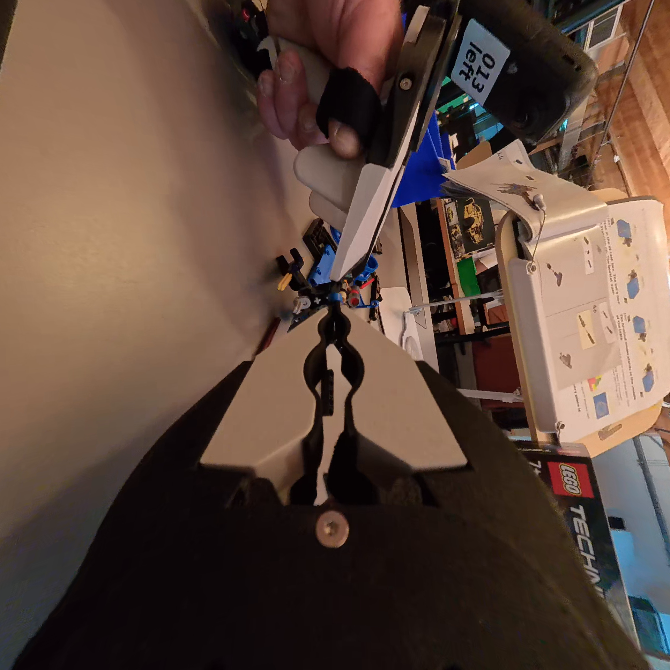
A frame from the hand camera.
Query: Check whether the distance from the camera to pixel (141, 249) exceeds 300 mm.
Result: no
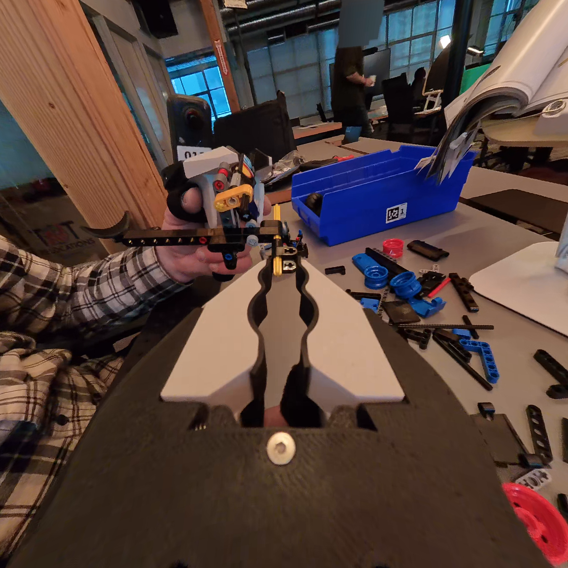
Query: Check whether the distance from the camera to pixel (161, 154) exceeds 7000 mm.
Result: no
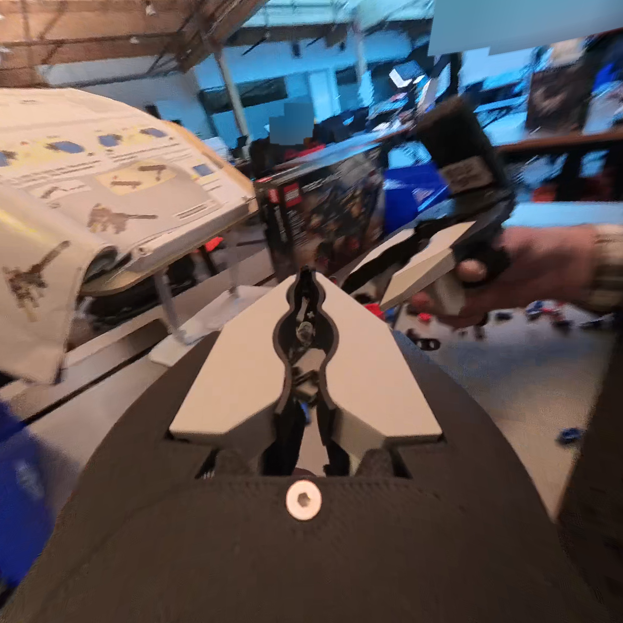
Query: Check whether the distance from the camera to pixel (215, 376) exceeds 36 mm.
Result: yes
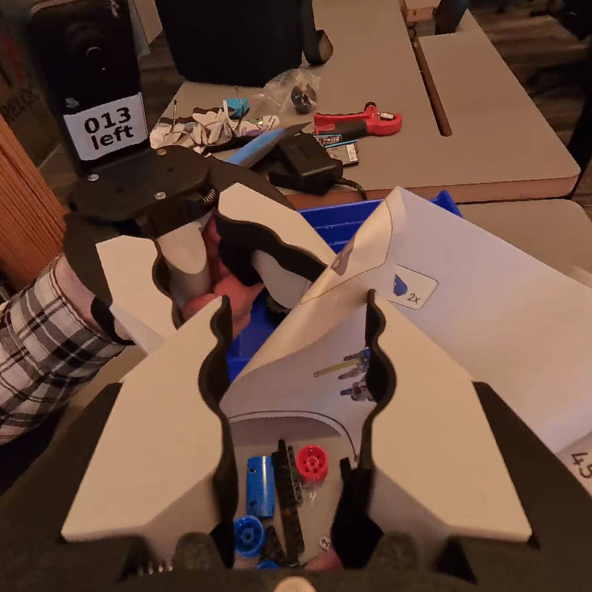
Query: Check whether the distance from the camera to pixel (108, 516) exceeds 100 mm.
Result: no
